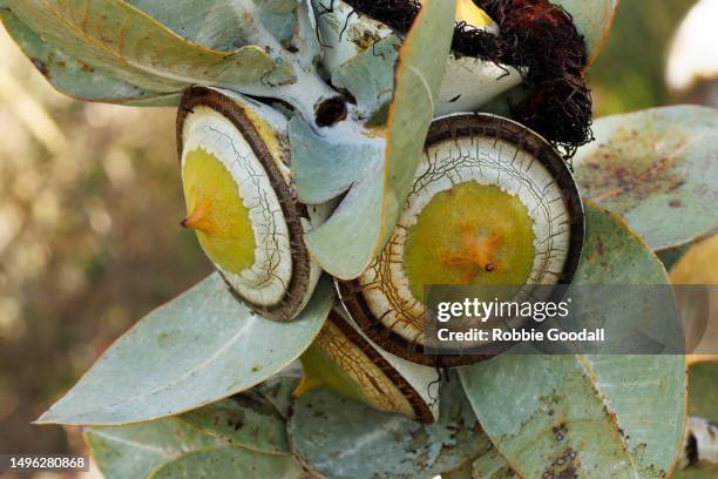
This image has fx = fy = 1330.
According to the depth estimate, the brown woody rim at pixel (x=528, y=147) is 13.2 inches from the camera.
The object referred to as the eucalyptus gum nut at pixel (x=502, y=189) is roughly 2.6 inches long.
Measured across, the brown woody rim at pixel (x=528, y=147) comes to 2.6 inches.
